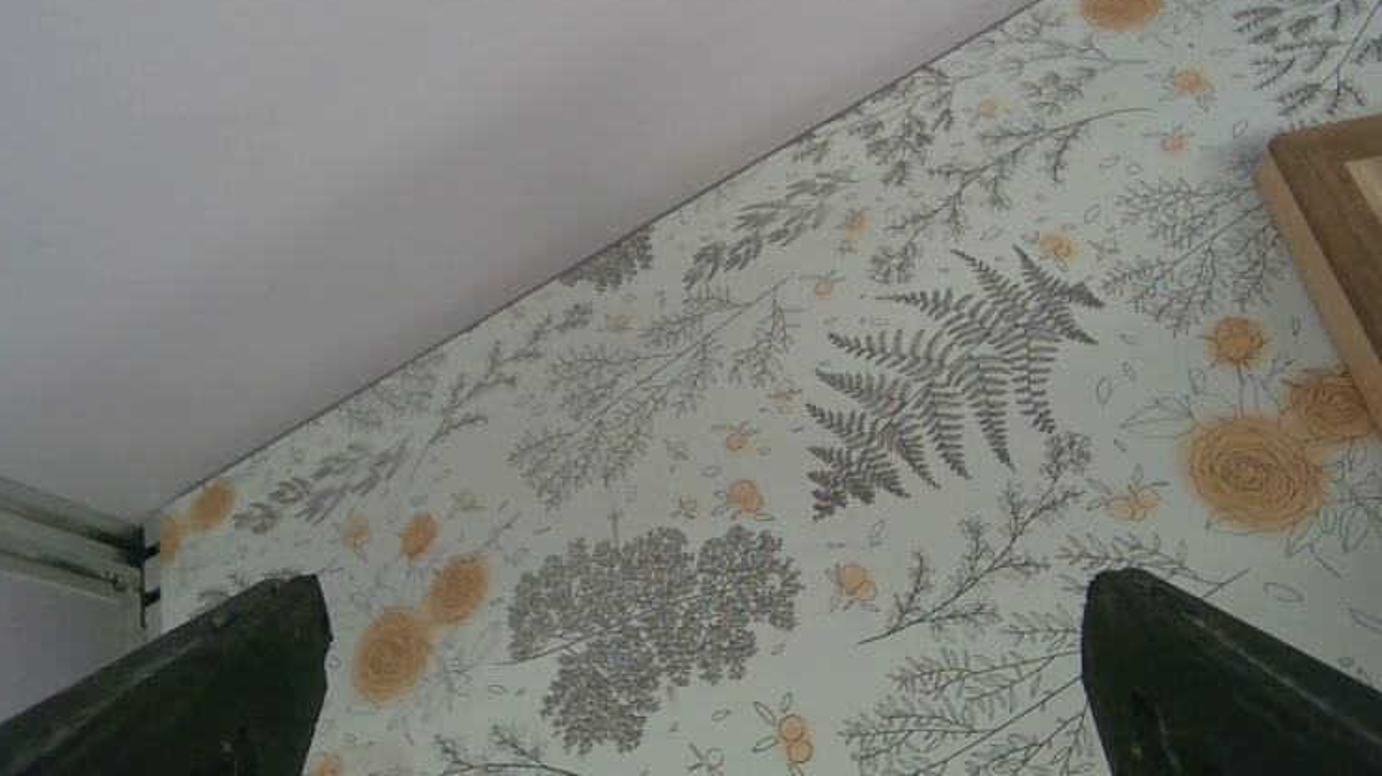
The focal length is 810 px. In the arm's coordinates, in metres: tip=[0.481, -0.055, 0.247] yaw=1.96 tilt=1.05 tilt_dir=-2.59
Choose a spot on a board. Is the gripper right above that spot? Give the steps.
Board: at (1358, 227)
Where the gripper would land: below the picture
Error right in the picture ≈ 0.203 m
Error up in the picture ≈ 0.177 m
Picture right, in the arm's axes = (cos(yaw), sin(yaw)) = (cos(1.96), sin(1.96)) = (-0.379, 0.925)
Picture up, in the arm's axes = (-sin(yaw), cos(yaw)) = (-0.925, -0.379)
Move = error right × picture right + error up × picture up = 0.203 × (-0.379, 0.925) + 0.177 × (-0.925, -0.379) = (-0.241, 0.121) m
Target = tip + move = (0.481, -0.055) + (-0.241, 0.121) = (0.240, 0.066) m
Distance to move = √((-0.241)² + 0.121²) = 0.270 m
Lined up (within 0.02 m)? 0.270 ≥ 0.02, so no
